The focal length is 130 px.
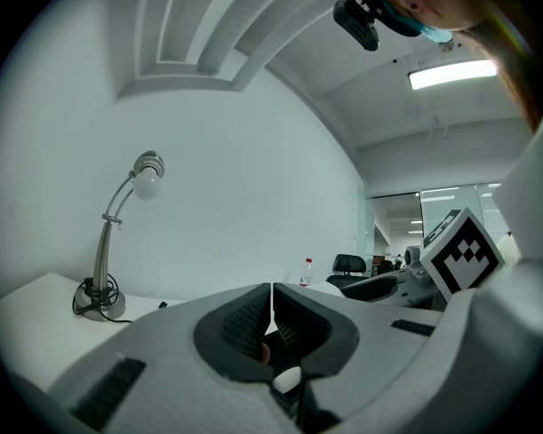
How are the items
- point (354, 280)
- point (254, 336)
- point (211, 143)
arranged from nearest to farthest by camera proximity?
point (254, 336) → point (211, 143) → point (354, 280)

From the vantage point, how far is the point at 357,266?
114.0cm

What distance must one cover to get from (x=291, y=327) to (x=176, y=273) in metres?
0.516

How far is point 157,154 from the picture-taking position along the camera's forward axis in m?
0.206

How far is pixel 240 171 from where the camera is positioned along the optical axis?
614 mm

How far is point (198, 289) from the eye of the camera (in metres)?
0.455

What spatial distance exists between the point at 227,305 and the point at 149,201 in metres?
0.519

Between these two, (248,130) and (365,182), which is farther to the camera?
(365,182)

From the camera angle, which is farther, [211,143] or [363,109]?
[363,109]

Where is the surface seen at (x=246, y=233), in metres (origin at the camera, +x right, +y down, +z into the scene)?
(-0.115, 0.078, 0.612)

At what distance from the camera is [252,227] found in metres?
0.635

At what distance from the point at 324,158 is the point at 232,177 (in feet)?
3.184

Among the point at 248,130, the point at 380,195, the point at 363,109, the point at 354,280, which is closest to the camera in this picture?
the point at 248,130

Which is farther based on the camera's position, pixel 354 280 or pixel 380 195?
pixel 380 195

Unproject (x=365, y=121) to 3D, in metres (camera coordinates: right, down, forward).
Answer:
(1.735, -1.778, 1.868)

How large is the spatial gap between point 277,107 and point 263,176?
0.599m

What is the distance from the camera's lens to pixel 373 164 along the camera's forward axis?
2268 millimetres

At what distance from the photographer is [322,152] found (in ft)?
3.747

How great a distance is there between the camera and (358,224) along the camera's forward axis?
1680 mm

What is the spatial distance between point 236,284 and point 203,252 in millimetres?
214

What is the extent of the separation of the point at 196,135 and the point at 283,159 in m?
0.506

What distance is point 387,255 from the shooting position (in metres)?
4.575

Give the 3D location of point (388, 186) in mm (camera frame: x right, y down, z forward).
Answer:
(2223, -580, 2045)
